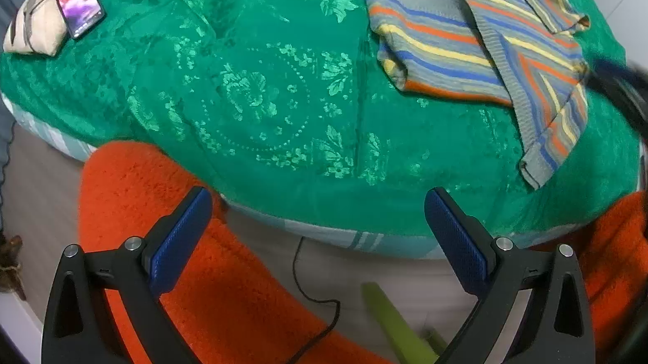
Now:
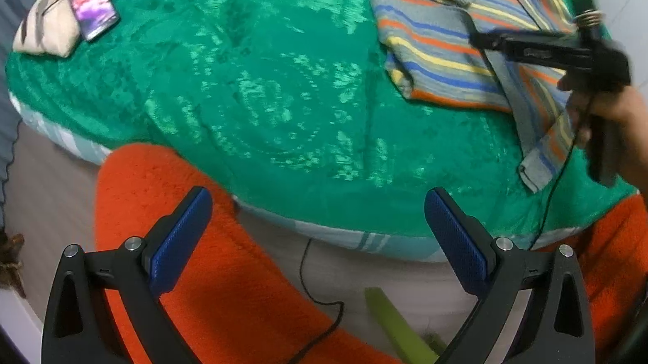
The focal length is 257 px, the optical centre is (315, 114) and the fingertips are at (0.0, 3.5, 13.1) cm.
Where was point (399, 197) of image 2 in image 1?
[394, 195]
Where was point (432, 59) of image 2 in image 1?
[427, 49]
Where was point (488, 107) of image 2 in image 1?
[487, 99]
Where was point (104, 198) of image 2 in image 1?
[87, 199]
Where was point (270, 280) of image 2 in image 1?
[260, 283]
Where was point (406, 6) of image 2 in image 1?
out of view
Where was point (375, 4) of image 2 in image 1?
out of view
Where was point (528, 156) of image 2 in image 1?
[529, 151]
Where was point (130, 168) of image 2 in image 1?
[112, 168]
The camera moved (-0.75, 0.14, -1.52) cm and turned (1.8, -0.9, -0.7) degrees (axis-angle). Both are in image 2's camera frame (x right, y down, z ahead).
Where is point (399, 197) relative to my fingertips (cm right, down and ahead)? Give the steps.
Match in image 1: (394, 195)
Lens distortion: small
Without the rotation = (394, 195) rotated by (-1.8, 0.9, 0.7) degrees = (398, 205)
Parallax in y = 205 - 197 = 8 px, too small to triangulate
Depth ≈ 22.1 cm
Right of the camera ≈ 7.8 cm
Down from the camera ≈ 7.7 cm
From the fingertips = (right, down, depth) - fingertips = (7.8, 7.7, 22.1) - (0.0, 3.5, 13.1) = (7.8, 4.2, 9.0) cm
Between the fingers? no
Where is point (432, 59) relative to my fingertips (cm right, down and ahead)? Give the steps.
Match in image 1: (427, 49)
Lens distortion: small
Without the rotation = (427, 49) rotated by (-1.8, 0.9, 0.7) degrees = (432, 58)
Parallax in y = 58 - 59 = -1 px, too small to triangulate
Depth ≈ 24.0 cm
Right of the camera ≈ 12.0 cm
Down from the camera ≈ -5.6 cm
From the fingertips = (right, down, depth) - fingertips = (12.0, -5.6, 24.0) - (0.0, 3.5, 13.1) = (12.0, -9.1, 10.9) cm
Between the fingers? no
